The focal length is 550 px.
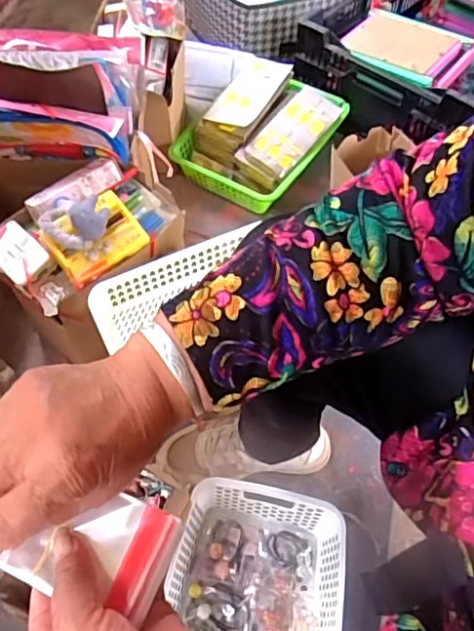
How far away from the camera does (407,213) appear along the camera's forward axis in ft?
1.08

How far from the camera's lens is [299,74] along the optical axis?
115.3cm

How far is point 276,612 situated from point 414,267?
0.54 m

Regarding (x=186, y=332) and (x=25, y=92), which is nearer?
(x=186, y=332)

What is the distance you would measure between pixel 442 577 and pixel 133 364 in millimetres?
223

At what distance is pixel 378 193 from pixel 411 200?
0.02m

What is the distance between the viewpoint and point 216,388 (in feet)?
1.02

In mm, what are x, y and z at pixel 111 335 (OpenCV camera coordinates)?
(-165, 25, 698)

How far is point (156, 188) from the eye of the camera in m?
0.79

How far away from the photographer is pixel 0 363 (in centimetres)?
82.2

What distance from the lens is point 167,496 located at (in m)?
0.66

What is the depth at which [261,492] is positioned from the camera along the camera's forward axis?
691 mm

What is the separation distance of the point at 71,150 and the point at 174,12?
0.36m

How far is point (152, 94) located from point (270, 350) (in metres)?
0.76

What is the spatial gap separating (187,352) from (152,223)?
1.557ft

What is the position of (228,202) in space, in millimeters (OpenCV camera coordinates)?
(-22, -223, 1086)

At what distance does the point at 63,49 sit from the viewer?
0.80m

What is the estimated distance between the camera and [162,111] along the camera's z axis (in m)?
0.99

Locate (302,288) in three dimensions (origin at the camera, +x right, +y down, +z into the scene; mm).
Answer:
(37, -16, 324)
